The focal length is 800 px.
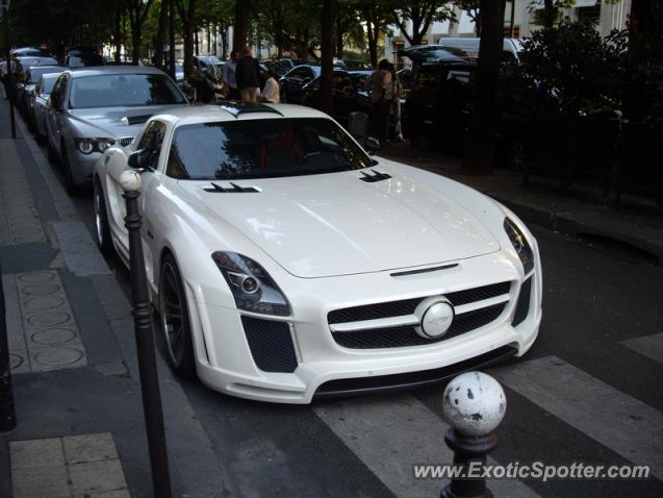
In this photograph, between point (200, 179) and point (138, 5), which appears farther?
point (138, 5)

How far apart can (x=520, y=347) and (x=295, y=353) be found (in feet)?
4.52

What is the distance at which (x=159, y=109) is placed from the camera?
34.8 feet

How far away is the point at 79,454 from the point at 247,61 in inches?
538

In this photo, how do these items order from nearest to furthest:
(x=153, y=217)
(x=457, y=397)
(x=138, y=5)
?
(x=457, y=397) < (x=153, y=217) < (x=138, y=5)

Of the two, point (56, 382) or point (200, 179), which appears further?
point (200, 179)

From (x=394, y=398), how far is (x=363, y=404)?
0.62ft

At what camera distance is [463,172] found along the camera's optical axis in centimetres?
1188

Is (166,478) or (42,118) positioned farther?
(42,118)

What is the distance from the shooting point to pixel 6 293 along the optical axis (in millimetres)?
6080

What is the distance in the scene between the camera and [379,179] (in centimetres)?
570

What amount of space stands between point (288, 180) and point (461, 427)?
138 inches

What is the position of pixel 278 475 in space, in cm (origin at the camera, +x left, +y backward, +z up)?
(24, -362, -103)

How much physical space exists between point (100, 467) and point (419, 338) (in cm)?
170

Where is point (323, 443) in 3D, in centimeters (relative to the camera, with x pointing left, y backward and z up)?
(4, -389, -95)

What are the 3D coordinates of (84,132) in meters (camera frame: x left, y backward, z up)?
(3.04, -9.83, 1.43)

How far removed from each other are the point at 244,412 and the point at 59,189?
24.3 ft

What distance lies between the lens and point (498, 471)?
363cm

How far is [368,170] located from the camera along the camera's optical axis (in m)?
6.02

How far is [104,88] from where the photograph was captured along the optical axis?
36.5ft

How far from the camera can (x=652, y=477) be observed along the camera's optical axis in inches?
140

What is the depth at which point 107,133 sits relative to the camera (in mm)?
9811

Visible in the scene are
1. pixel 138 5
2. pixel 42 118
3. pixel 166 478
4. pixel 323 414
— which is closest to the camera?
pixel 166 478
